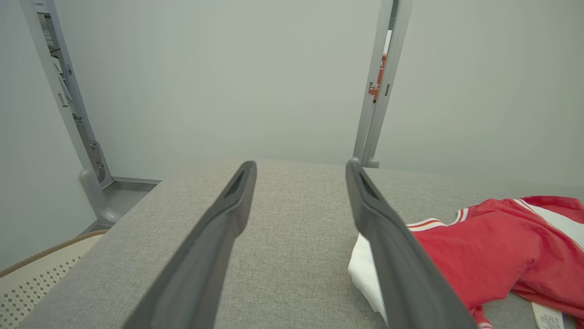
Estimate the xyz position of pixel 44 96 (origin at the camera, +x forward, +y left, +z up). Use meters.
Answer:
(0.487, 0.577, 0.144)

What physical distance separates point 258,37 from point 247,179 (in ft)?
2.16

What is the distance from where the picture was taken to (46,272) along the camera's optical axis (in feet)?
1.62

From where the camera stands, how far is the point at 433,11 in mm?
586

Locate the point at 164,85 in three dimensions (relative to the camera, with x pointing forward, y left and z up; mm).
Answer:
(714, 413, 234)

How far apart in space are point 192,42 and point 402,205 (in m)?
0.70

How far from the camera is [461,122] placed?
0.72m

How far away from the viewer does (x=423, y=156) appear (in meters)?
0.78

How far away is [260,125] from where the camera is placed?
2.498 feet

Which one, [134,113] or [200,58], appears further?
[134,113]

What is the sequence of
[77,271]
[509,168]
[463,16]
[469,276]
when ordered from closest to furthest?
[469,276] < [77,271] < [463,16] < [509,168]

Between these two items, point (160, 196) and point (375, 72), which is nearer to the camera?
point (160, 196)

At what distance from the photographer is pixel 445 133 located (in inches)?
29.01

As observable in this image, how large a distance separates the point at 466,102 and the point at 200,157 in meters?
0.91

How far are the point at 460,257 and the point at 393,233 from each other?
0.23 meters

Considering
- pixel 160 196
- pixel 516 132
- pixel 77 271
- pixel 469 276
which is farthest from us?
pixel 516 132

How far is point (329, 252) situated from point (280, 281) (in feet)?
0.23

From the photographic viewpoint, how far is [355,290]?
23.3 cm

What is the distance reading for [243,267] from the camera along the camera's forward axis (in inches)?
9.95

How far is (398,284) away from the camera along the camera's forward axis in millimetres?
59

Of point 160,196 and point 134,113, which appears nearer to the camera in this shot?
point 160,196

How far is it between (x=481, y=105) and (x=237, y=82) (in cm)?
77.1

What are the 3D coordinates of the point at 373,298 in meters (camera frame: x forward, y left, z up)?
(0.199, -0.074, -0.127)
